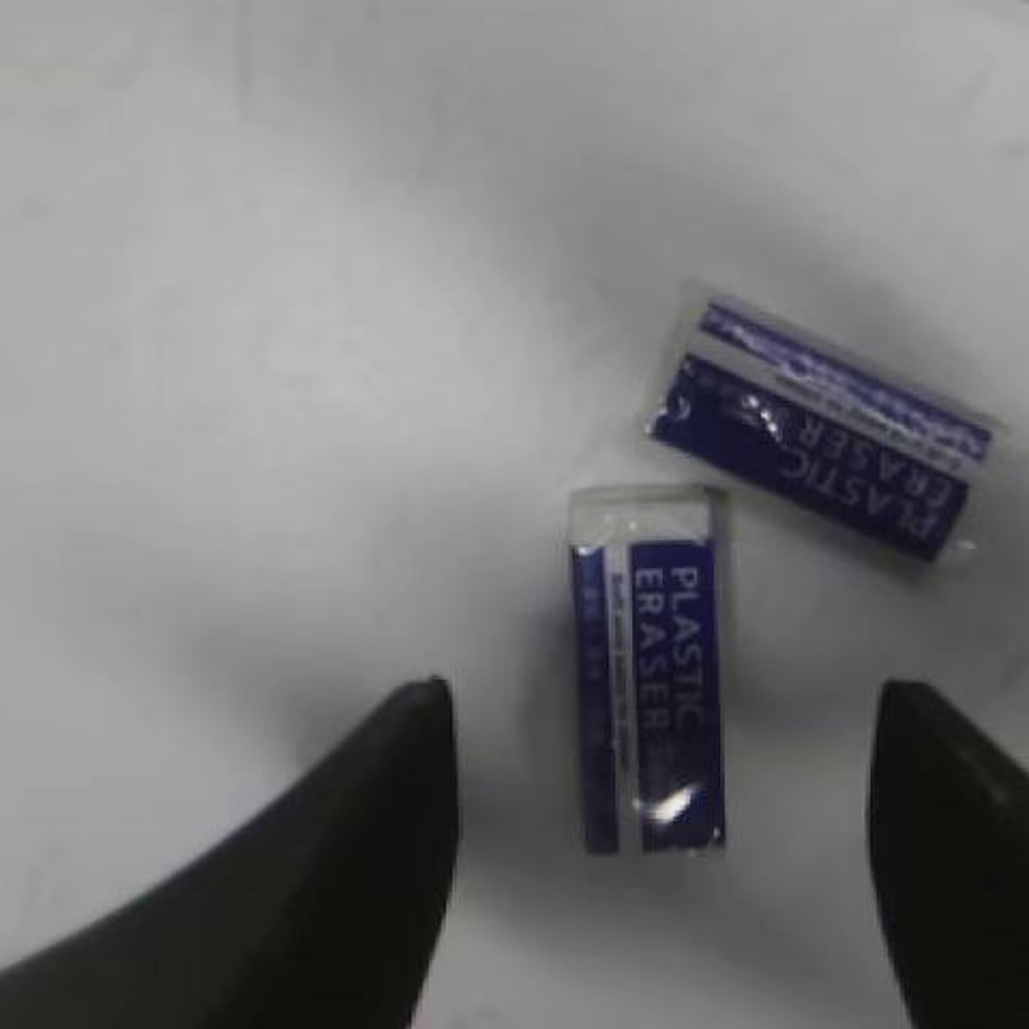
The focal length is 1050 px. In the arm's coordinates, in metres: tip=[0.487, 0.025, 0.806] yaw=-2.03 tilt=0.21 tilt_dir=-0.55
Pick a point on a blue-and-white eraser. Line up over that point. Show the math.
Blue-and-white eraser: at (646, 556)
Spot straight below the gripper: (656, 696)
Error right in the image ~ -0.002 m
Error up in the image ~ 0.020 m
Image right, in the arm's axes = (cos(yaw), sin(yaw)) = (cos(-2.03), sin(-2.03)) = (-0.443, -0.896)
Image up, in the arm's axes = (-sin(yaw), cos(yaw)) = (0.896, -0.443)
Move = error right * image right + error up * image up = -0.002 * (-0.443, -0.896) + 0.020 * (0.896, -0.443) = (0.019, -0.007) m
New position = tip + move = (0.487, 0.025) + (0.019, -0.007) = (0.506, 0.018) m
Distance to move = sqrt(0.019**2 + (-0.007)**2) = 0.02025 m
Lined up already (within 0.02 m)? 0.02025 >= 0.02, so no
